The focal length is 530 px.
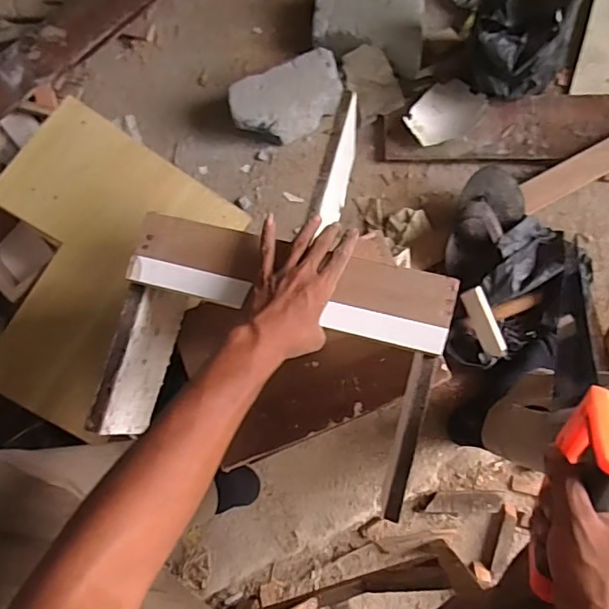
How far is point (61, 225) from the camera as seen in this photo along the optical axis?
0.90m

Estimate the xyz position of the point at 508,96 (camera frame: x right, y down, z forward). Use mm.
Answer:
(362, -367, 972)

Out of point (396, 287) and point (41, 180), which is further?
point (41, 180)

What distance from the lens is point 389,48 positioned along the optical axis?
99.0 centimetres

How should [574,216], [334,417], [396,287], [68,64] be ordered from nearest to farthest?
[396,287] → [334,417] → [574,216] → [68,64]

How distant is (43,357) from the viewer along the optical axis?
2.901 ft

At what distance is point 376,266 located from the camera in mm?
562

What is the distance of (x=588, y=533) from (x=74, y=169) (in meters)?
0.89

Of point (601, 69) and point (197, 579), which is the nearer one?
point (197, 579)

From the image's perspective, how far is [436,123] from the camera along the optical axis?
974 millimetres

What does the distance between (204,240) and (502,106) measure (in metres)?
0.67

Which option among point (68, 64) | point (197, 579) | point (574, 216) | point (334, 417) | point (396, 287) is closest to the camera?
point (396, 287)

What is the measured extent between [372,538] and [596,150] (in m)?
0.77

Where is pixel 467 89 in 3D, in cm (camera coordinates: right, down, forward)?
(29.5, -38.8, 99.3)

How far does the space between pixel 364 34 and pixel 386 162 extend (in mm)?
235

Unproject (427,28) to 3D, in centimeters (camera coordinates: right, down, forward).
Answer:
(23.8, -53.4, 106.8)

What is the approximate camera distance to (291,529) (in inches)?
34.15

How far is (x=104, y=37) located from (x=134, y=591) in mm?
1102

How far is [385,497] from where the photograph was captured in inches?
34.58

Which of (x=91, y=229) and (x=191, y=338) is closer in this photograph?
(x=191, y=338)

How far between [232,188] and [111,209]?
0.740ft

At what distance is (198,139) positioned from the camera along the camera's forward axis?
3.445 ft

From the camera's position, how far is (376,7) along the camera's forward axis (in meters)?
1.01
